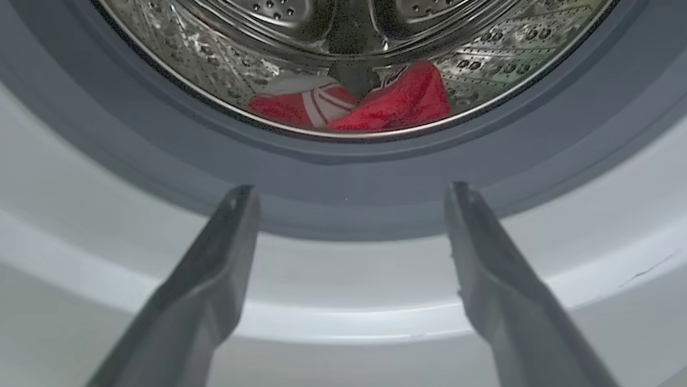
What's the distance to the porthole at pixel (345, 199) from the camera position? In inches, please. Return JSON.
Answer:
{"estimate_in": 10.7}
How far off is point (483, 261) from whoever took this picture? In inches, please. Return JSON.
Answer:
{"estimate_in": 3.4}
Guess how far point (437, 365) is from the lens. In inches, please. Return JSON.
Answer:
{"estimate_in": 13.8}
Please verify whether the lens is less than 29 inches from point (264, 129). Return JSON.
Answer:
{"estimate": true}
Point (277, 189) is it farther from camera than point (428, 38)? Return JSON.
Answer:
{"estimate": false}
